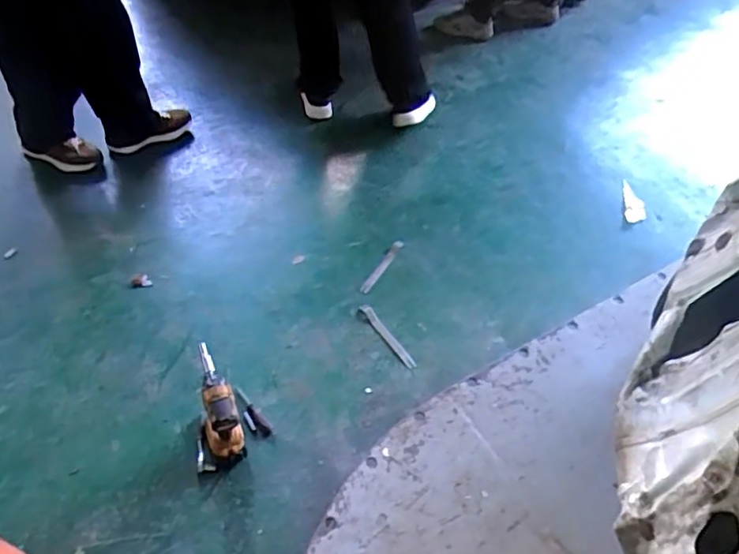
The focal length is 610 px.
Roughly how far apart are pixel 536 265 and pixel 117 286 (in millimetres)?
1163

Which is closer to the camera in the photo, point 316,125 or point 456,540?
point 456,540

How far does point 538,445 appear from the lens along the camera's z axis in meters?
1.290

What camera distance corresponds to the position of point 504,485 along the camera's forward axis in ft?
4.110

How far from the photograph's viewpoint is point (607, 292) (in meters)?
1.651

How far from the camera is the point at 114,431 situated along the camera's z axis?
4.587ft

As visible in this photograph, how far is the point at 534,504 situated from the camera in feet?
4.007

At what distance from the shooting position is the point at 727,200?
0.828 meters

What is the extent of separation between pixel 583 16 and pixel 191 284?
2041 mm

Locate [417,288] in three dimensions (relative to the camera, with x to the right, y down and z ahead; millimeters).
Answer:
(139, 33, 1778)

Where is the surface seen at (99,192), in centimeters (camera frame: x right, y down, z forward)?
(-79.4, -24.7, 179.5)

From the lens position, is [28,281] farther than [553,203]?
No

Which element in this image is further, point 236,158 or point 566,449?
point 236,158

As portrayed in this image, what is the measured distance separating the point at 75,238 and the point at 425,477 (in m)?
1.128

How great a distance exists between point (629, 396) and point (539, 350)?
627 millimetres

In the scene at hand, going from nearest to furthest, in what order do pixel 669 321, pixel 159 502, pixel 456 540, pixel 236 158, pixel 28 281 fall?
1. pixel 669 321
2. pixel 456 540
3. pixel 159 502
4. pixel 28 281
5. pixel 236 158

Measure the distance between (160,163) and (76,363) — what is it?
0.712 meters

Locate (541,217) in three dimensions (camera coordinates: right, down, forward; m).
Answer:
(0.582, -0.202, 2.071)

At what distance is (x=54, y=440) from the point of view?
1.378m

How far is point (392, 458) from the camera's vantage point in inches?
51.03

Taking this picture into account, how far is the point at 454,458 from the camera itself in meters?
1.293

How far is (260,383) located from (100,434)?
382 mm

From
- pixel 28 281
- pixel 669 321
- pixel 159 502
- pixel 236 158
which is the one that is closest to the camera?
pixel 669 321
